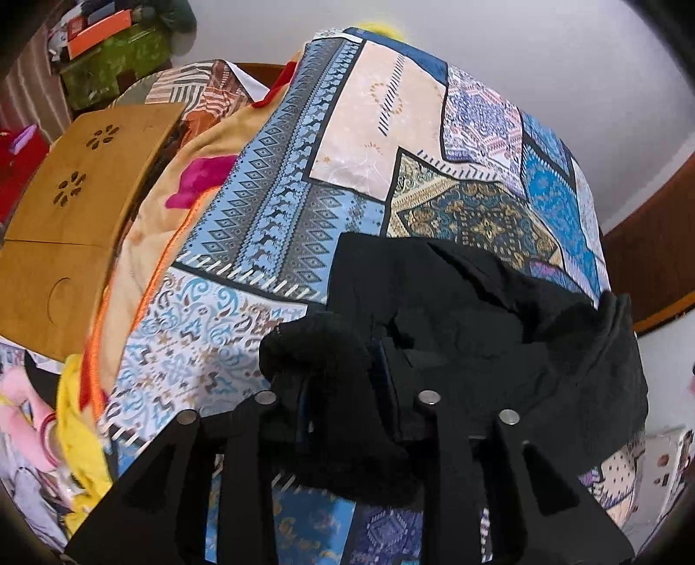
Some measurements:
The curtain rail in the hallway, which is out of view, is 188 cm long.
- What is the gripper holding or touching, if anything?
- A piece of black cloth
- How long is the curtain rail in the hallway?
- The curtain rail in the hallway is 188 cm long.
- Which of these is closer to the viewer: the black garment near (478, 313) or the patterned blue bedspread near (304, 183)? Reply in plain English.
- Should be the black garment.
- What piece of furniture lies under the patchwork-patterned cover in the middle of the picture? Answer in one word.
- Bed
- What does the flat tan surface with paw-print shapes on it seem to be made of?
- It seems to be made of wood.
